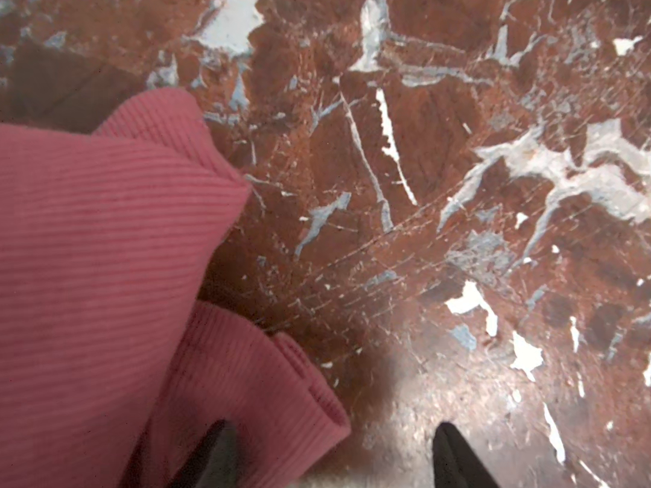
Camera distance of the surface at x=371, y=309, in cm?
approx. 11.8 centimeters
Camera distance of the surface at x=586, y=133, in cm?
approx. 12.0 centimeters
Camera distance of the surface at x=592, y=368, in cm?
approx. 12.4 centimeters
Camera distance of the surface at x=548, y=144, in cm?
approx. 12.0 centimeters
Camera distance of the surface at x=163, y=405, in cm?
approx. 9.6 centimeters
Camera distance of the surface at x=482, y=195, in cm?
approx. 11.9 centimeters
